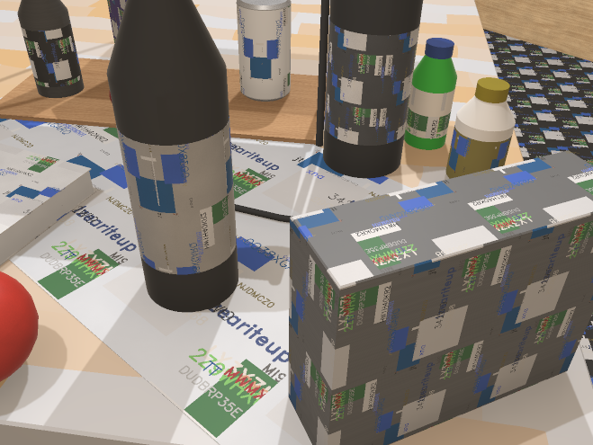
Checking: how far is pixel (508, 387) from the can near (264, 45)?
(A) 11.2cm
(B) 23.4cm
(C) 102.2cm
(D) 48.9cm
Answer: D
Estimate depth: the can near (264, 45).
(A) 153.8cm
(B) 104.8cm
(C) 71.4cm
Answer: C
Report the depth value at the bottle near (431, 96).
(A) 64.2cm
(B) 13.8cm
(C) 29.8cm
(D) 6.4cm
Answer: A
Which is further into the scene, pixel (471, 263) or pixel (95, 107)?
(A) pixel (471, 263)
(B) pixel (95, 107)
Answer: B
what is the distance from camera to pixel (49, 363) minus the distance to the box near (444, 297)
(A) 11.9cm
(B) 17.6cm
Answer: A
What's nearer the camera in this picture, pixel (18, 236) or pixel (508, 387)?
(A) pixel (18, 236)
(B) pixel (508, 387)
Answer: B
